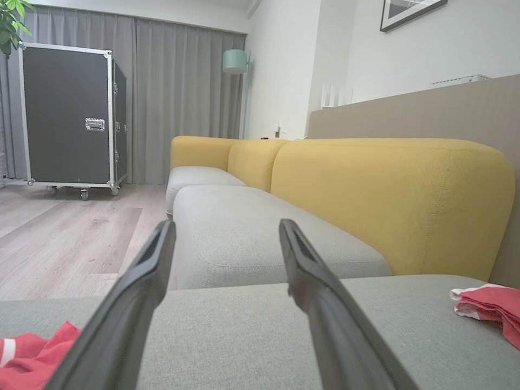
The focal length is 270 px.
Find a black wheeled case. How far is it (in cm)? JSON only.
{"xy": [68, 113], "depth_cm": 221.1}
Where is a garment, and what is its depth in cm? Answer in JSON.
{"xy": [4, 357], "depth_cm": 22.3}
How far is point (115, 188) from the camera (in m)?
2.597
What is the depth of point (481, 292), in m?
0.386
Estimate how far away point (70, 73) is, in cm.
214.4
